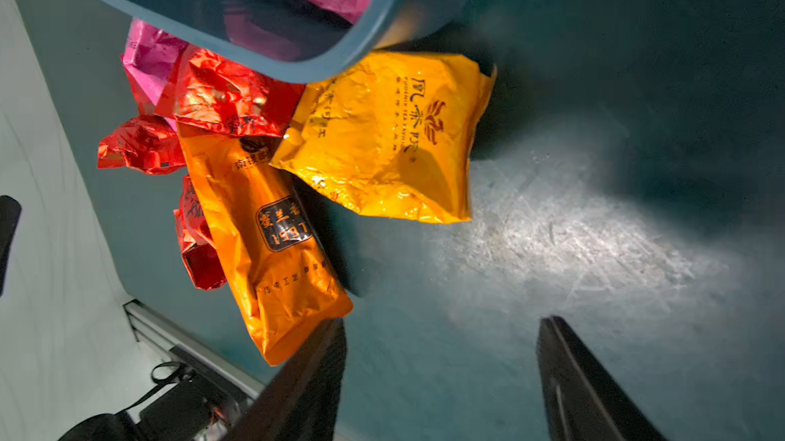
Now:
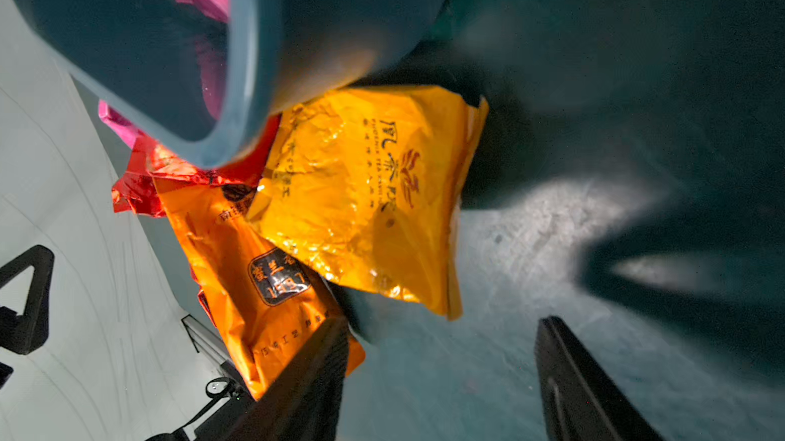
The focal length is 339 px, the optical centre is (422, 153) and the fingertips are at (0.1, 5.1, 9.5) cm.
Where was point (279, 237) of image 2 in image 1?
[309, 172]
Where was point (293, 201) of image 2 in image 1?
[327, 141]
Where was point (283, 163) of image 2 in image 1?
[320, 111]
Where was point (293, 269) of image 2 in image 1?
[298, 219]
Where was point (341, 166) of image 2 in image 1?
[371, 115]
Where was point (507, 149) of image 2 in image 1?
[506, 111]
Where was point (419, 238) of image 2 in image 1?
[440, 168]
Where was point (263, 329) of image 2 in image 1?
[266, 271]
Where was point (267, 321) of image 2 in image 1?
[270, 264]
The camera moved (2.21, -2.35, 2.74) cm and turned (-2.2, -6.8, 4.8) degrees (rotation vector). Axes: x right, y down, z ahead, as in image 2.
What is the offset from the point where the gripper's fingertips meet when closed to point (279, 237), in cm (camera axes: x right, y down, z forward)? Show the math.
Match in image 1: (309, 172)
Lens distortion: small
Without the rotation = (309, 172) rotated by (2.2, 6.8, -4.8) degrees = (354, 166)
Disparity in x = 354 − 279 = 75 px
Pixels from centre = 354 − 422 = -68 px
Depth = (focal length × move right − pixels from centre × move ahead) / disparity = (339 × 2.21 − (-68) × 2.74) / 75 = (749.19 − (-186.32)) / 75 = 935.51 / 75 = 12.5 cm
Right of the camera ≈ -5.3 cm
Down from the camera ≈ 2.9 cm
Offset = (right, down, depth) − fingertips = (-5.3, 2.9, 12.5) − (0.1, 5.1, 9.5) = (-5.4, -2.2, 3.0) cm
Is that point where the fingertips would close? no
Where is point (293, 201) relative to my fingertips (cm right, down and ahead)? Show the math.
Match in image 1: (327, 141)
Lens distortion: small
Without the rotation = (327, 141) rotated by (2.2, 6.8, -4.8) degrees = (368, 135)
Disparity in x = 368 − 293 = 75 px
Pixels from centre = 368 − 422 = -54 px
Depth = (focal length × move right − pixels from centre × move ahead) / disparity = (339 × 2.21 − (-54) × 2.74) / 75 = (749.19 − (-147.96)) / 75 = 897.15 / 75 = 12.0 cm
Right of the camera = (x − centre x) × depth / focal length = (293 − 422) × 12.0 / 339 = -4.6 cm
Down from the camera = (y − centre y) × depth / focal length = (201 − 153) × 12.0 / 339 = 1.7 cm
Offset = (right, down, depth) − fingertips = (-4.6, 1.7, 12.0) − (0.1, 5.1, 9.5) = (-4.7, -3.4, 2.5) cm
Is that point where the fingertips would close? no
